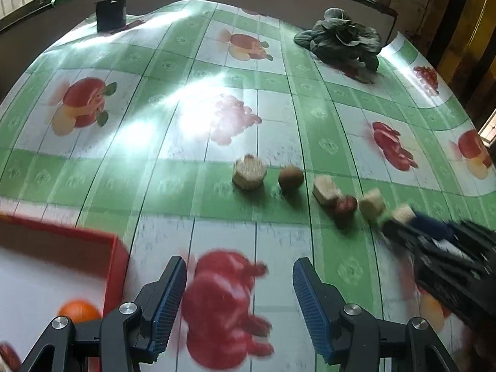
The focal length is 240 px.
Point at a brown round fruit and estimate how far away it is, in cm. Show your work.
Pixel: (291, 176)
Endpoints: (279, 182), (303, 173)
Size in the image = √((303 - 279)² + (182 - 173)²) = 26 px
Actual size ≈ 2.2 cm
Depth = focal length · actual size / size in the image = 240 · 2.2 / 26 = 20.3 cm
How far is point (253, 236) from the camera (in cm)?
18.7
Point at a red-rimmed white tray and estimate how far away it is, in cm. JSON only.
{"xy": [35, 261], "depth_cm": 14.7}
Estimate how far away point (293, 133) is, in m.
0.25
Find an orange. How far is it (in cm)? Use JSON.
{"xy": [79, 311], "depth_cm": 11.4}
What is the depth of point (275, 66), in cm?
34.0
